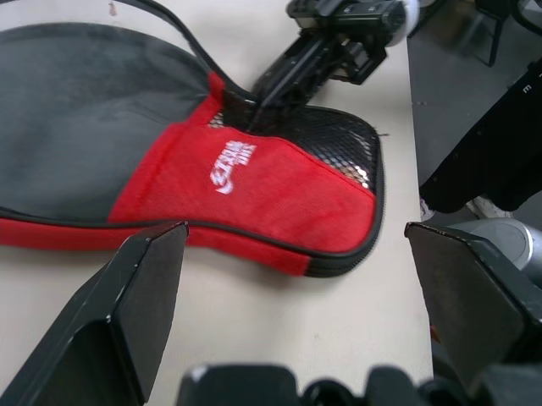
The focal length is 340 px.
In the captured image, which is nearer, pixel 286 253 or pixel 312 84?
pixel 286 253

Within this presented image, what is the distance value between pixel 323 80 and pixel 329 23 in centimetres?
3.2

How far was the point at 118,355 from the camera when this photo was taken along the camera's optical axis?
62 mm

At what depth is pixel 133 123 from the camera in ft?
0.622

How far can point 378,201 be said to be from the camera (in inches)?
6.85

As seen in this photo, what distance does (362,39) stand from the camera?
189mm

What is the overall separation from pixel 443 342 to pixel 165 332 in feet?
0.229

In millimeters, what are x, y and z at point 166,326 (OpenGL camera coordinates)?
(-26, -30, -83)

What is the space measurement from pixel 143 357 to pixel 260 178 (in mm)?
109

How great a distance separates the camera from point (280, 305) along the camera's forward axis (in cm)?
16.0

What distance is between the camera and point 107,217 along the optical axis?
14.7cm

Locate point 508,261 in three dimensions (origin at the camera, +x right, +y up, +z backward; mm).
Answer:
(51, -12, -71)

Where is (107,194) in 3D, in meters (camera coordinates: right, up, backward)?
(-0.077, 0.005, -0.157)

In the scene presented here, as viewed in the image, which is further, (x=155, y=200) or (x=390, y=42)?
(x=390, y=42)

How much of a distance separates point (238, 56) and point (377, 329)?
0.223 metres

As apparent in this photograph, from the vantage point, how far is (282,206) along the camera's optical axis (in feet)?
0.522

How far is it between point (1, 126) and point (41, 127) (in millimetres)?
19

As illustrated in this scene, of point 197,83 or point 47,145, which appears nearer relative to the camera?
point 47,145

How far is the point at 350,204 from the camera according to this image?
0.548 ft

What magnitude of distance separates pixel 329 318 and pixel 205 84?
162 millimetres

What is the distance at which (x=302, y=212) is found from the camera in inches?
6.28
